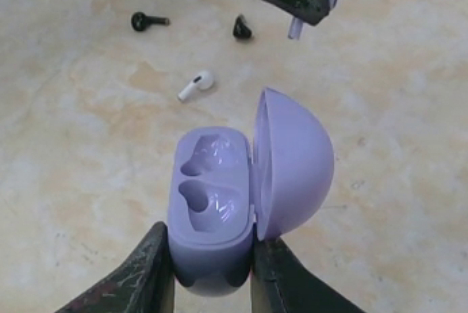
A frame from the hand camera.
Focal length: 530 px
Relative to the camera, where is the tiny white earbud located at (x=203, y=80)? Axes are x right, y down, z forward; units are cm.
[-2.2, -6.3, 41.0]

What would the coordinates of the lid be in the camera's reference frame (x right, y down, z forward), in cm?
[1.4, -0.2, 11.7]

